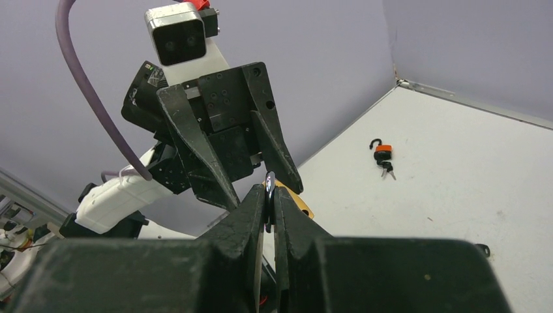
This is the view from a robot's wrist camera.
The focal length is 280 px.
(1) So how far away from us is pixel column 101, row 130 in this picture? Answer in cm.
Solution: 61.1
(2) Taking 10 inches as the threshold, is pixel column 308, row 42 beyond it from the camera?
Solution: yes
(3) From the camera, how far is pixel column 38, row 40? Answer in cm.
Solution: 50.0
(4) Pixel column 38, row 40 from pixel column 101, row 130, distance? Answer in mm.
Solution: 194
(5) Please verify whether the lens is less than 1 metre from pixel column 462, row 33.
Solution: yes
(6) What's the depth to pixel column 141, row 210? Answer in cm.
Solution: 78.1
